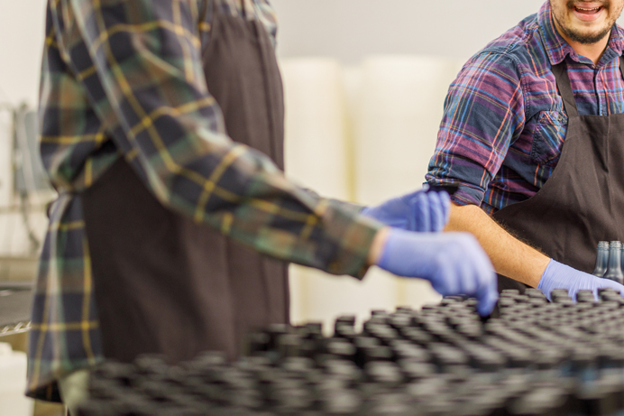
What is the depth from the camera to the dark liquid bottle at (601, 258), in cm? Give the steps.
Edges: (604, 240), (599, 276)
Physical size across the line of sight ≈ 6.9 cm
Size in the image = √((604 - 599)² + (276 - 240)²) = 36 px
Focal length ≈ 1180 px
Distance = focal length · physical size / size in the image = 1180 · 6.9 / 36 = 226.2 cm
